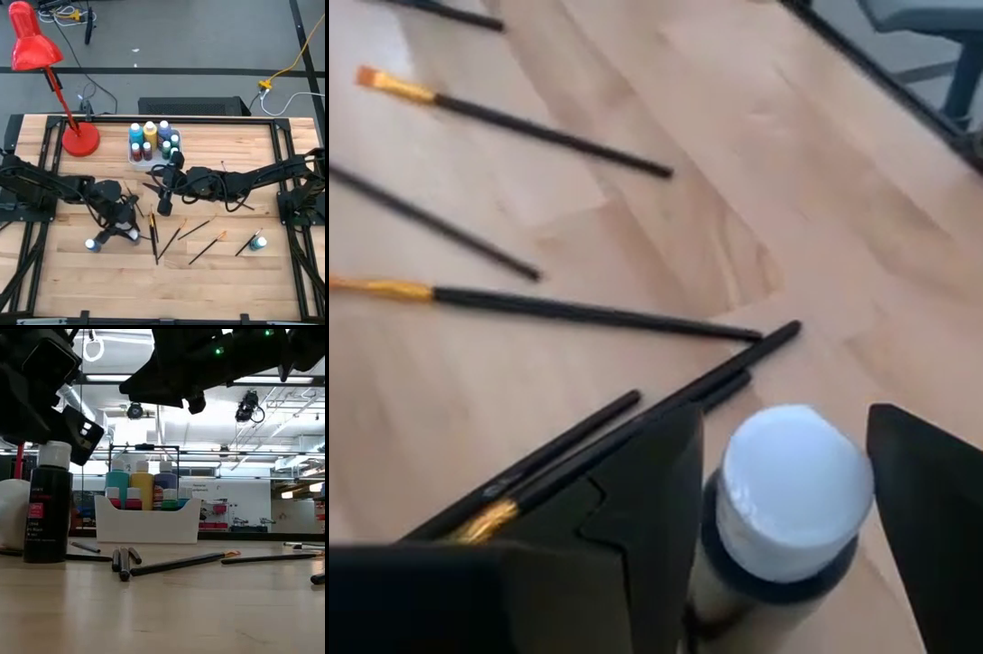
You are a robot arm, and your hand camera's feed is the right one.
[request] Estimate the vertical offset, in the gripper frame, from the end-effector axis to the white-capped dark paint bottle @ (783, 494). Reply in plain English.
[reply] In the wrist camera image, the vertical offset of the white-capped dark paint bottle @ (783, 494) from the gripper's pointing line is 5 millimeters down.
